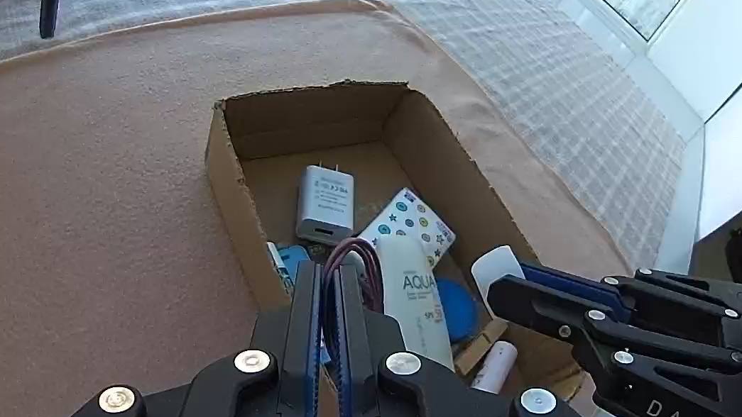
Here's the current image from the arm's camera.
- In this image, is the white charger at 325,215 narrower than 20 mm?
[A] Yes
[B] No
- [B] No
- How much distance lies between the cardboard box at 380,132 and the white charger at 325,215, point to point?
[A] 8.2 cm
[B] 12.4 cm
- [B] 12.4 cm
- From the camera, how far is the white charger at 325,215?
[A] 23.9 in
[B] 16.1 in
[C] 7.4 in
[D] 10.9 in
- [D] 10.9 in
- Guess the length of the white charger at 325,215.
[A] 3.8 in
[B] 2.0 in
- [B] 2.0 in
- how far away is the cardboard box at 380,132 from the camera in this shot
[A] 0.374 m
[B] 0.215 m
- [A] 0.374 m
